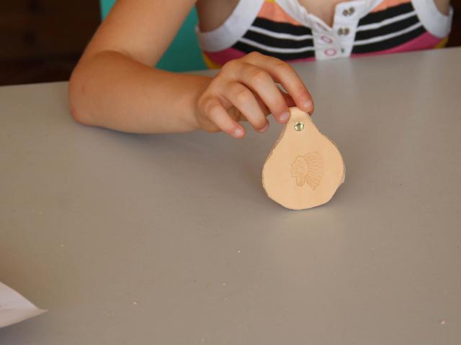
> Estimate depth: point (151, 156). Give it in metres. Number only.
1.018
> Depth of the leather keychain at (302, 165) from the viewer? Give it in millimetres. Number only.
913
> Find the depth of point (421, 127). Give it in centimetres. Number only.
102.9
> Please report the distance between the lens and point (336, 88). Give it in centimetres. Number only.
112.7
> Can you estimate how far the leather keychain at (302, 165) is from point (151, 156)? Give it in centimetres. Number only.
17.1
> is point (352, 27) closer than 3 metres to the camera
Yes.
